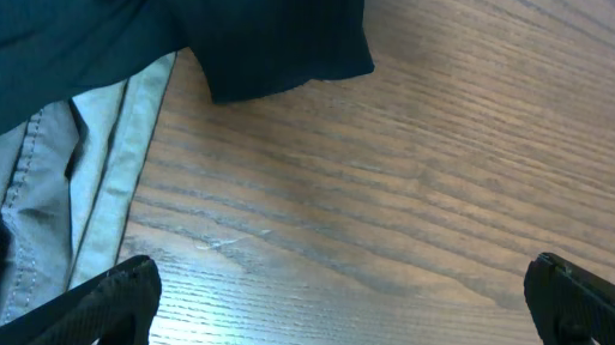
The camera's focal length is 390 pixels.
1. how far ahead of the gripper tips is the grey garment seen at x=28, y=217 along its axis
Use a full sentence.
Measured along the approach axis, the fingertips are short of the grey garment seen at x=28, y=217 by 63 mm.
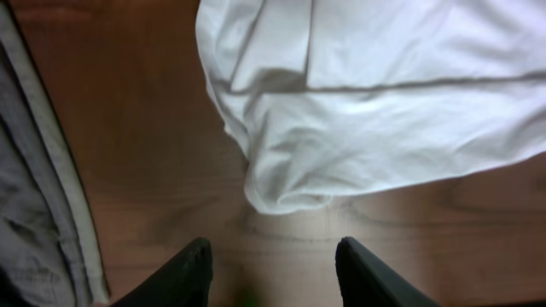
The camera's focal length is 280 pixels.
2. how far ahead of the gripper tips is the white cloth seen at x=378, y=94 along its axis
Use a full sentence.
Measured along the approach axis, the fingertips are short of the white cloth seen at x=378, y=94 by 170 mm.
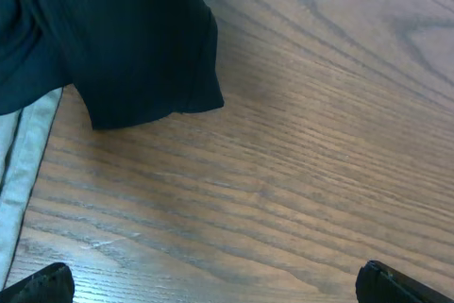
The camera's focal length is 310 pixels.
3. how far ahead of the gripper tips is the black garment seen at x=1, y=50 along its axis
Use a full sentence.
Measured along the approach axis, the fingertips are short of the black garment seen at x=1, y=50 by 105 mm.
